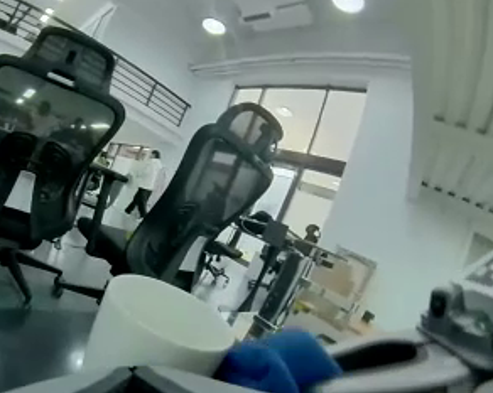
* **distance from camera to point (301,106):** 602 cm.
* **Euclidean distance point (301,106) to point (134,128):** 368 cm.
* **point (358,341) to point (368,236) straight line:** 466 cm.
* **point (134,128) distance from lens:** 523 cm.
